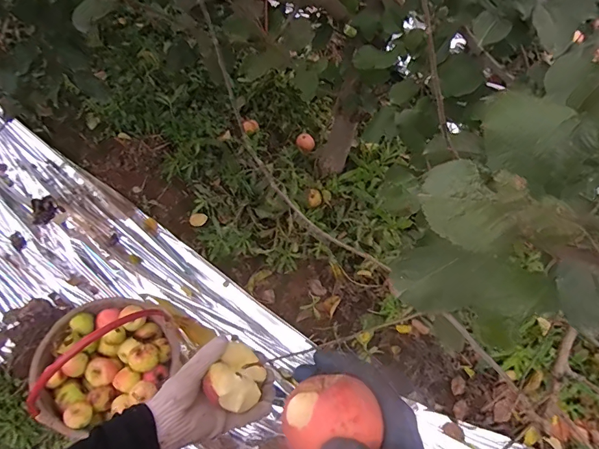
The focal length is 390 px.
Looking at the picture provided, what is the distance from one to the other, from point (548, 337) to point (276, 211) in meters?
0.92

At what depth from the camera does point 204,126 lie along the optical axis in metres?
1.58

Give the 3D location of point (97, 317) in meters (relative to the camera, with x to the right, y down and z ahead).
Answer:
(-0.599, 0.276, 1.174)

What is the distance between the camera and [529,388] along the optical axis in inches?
45.68

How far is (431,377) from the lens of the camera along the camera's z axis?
120.2 centimetres

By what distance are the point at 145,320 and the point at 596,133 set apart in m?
1.22

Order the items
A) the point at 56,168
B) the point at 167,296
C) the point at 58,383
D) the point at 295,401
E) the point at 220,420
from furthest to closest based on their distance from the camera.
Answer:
the point at 56,168, the point at 167,296, the point at 58,383, the point at 220,420, the point at 295,401

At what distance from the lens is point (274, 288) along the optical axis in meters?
1.35

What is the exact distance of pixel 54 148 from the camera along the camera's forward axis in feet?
5.02

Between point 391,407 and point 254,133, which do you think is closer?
point 391,407

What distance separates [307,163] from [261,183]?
0.26 m

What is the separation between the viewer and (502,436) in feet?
3.73

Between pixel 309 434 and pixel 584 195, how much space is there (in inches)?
9.22

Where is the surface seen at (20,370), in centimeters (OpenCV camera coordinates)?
(-85.2, 44.4, 120.8)

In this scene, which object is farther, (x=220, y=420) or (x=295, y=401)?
(x=220, y=420)

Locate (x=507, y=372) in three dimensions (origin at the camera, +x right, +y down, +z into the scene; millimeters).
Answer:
(624, 444, 1182)

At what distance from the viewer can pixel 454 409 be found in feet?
3.85

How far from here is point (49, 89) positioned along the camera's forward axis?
0.92 m

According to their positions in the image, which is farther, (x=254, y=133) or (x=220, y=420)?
(x=254, y=133)

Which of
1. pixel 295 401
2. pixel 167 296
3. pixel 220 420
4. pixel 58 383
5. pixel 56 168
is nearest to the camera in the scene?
pixel 295 401

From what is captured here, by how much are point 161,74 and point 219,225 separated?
859 millimetres

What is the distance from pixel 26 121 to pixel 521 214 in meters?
1.74

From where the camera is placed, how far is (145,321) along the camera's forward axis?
3.907 feet
